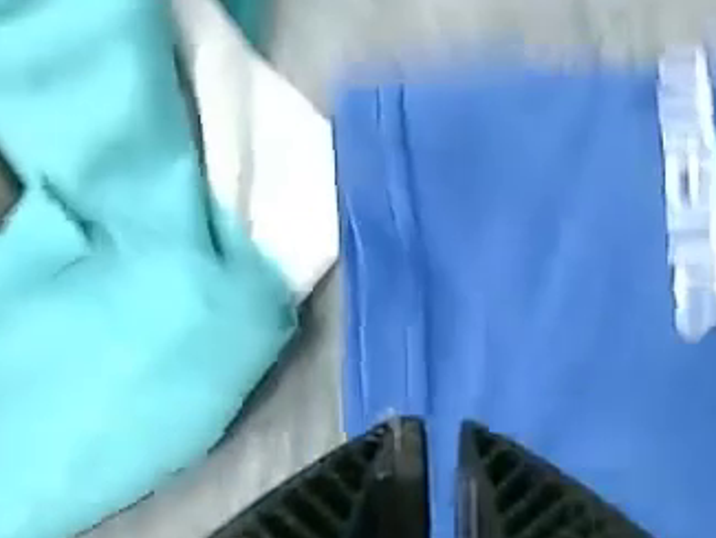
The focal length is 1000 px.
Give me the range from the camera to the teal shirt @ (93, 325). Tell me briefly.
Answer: The teal shirt @ (93, 325) has a depth from the camera of 240 mm.
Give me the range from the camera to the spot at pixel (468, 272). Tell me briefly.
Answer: The spot at pixel (468, 272) has a depth from the camera of 248 mm.
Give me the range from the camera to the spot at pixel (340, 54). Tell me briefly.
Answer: The spot at pixel (340, 54) has a depth from the camera of 264 mm.
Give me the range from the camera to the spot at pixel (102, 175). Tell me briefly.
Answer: The spot at pixel (102, 175) has a depth from the camera of 236 mm.
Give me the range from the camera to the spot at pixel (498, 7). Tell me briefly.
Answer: The spot at pixel (498, 7) has a depth from the camera of 258 mm.
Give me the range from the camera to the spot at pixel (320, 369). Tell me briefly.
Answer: The spot at pixel (320, 369) has a depth from the camera of 251 mm.
